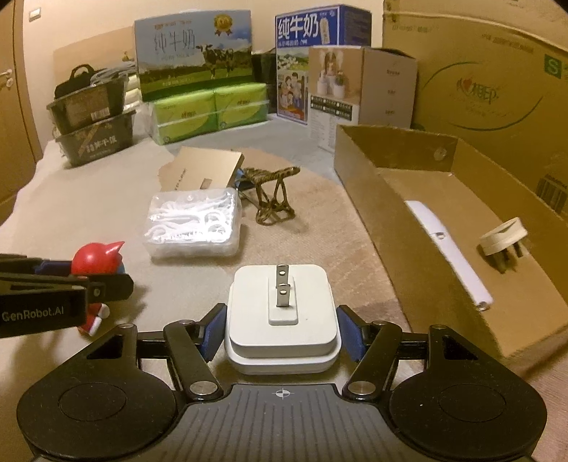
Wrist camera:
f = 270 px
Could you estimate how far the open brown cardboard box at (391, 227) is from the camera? The distance between the lens and the open brown cardboard box at (391, 227) is 7.6 inches.
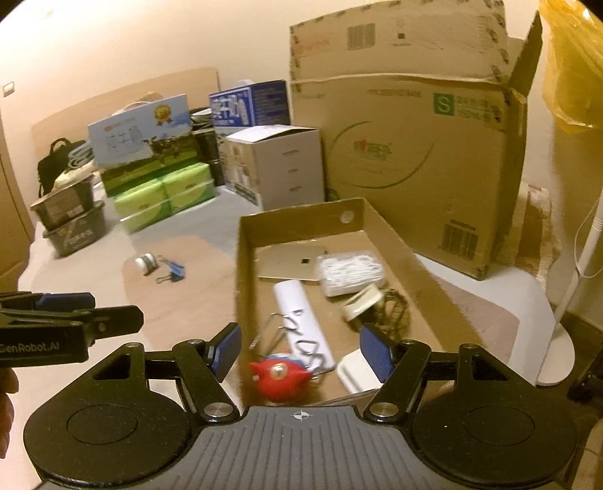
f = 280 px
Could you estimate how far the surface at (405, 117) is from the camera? The distance between the lens and the surface at (405, 117) is 13.0 inches.
